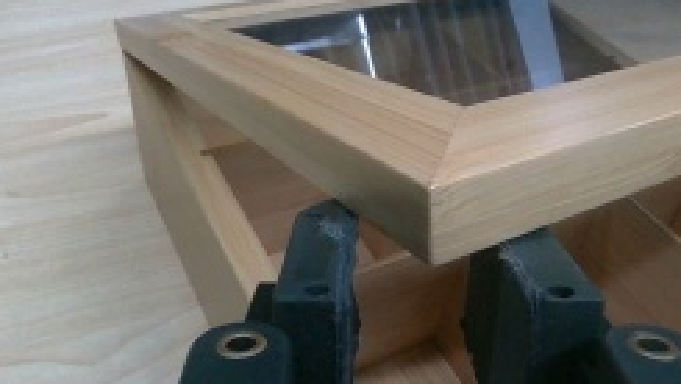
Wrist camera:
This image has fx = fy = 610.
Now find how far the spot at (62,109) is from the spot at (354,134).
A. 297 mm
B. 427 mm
A.
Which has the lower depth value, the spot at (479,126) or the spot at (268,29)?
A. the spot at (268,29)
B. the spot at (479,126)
B.
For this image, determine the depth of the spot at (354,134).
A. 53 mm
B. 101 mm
B.
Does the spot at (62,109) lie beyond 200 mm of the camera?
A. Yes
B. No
A.
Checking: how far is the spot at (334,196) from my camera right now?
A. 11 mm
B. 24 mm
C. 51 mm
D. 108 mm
D.
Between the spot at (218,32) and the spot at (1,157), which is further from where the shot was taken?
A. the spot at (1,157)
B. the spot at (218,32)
A.
